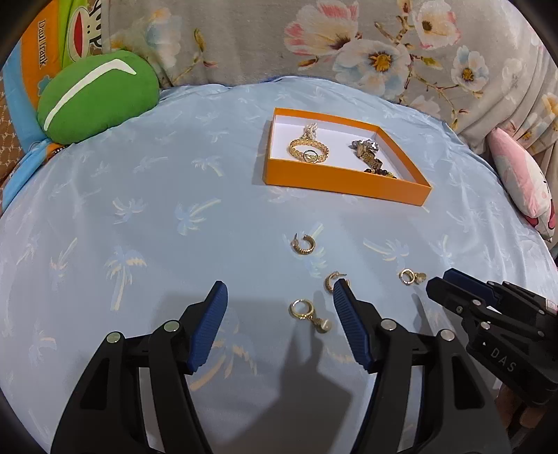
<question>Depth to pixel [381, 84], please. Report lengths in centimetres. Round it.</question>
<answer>around 46 cm</answer>
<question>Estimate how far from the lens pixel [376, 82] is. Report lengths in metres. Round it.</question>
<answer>around 0.46 m</answer>
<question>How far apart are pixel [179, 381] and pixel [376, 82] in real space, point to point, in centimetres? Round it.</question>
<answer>around 68 cm</answer>
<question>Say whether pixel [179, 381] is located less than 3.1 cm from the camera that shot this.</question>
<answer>no</answer>
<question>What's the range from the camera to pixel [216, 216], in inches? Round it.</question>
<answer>around 7 in</answer>
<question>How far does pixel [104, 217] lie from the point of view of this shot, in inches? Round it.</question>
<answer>around 7 in</answer>
